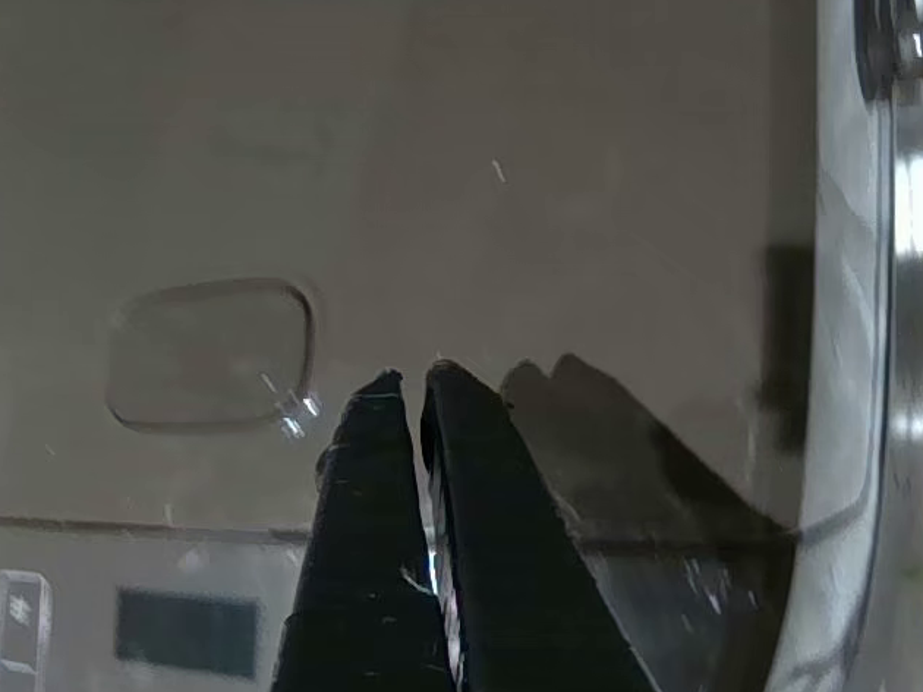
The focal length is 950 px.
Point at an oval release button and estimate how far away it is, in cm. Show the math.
Pixel: (210, 351)
Edge pixels: (208, 435), (210, 282)
Size in the image = √((210 − 208)² + (435 − 282)²) = 153 px
Actual size ≈ 3.4 cm
Distance from the camera = focal length × actual size ÷ size in the image = 950 × 3.4 ÷ 153 = 21.1 cm
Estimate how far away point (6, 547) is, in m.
0.240
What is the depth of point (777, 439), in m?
0.149
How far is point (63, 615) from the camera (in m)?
0.226
